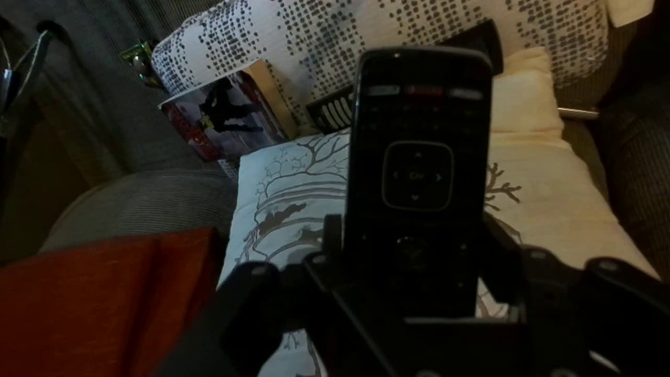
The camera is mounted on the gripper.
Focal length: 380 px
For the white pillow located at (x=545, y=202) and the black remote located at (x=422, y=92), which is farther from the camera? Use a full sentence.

Of the white pillow located at (x=545, y=202) and the black remote located at (x=422, y=92), the more distant from the viewpoint is the white pillow.

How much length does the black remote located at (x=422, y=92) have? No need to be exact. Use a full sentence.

The longest measurement of the black remote located at (x=422, y=92) is around 98 millimeters.

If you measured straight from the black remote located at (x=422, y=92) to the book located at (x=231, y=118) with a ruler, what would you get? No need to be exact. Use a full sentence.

The real-world distance between the black remote located at (x=422, y=92) and the book located at (x=231, y=118) is approximately 417 millimeters.

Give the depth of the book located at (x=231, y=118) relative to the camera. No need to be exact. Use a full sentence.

The book located at (x=231, y=118) appears at a camera distance of 511 millimeters.

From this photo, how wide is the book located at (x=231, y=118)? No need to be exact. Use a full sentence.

The book located at (x=231, y=118) is roughly 108 millimeters across.

